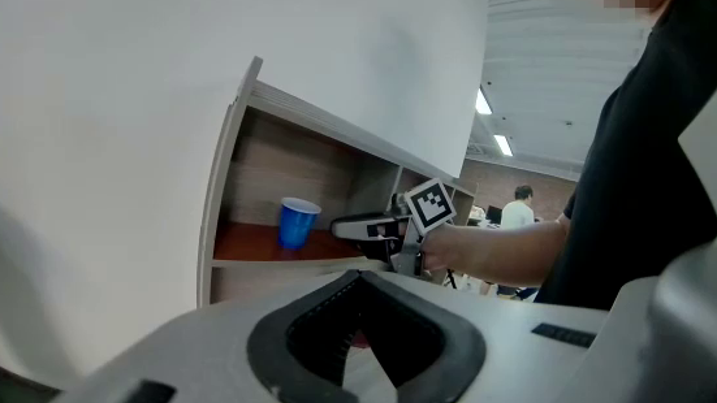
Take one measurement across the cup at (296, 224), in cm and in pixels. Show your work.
Actual span ≈ 5.7 cm
Edge pixels: (280, 221), (312, 227)
Apparent span = √((312 − 280)² + (227 − 221)²) = 33 px
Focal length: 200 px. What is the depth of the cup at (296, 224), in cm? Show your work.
Depth = focal length × actual span ÷ apparent span = 200 × 5.7 ÷ 33 = 34.5 cm
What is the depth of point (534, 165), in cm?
394.9
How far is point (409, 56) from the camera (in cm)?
53.5
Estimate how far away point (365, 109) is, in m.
0.48
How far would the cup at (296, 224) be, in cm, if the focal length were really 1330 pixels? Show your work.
Depth = focal length × actual span ÷ apparent span = 1330 × 5.7 ÷ 33 = 229.7 cm
